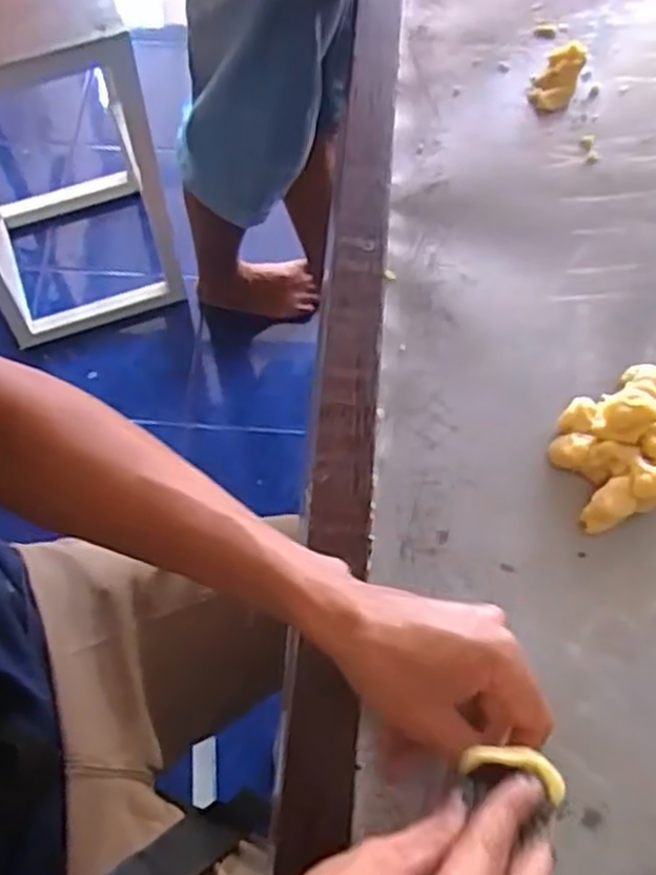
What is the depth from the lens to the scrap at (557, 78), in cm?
60.9
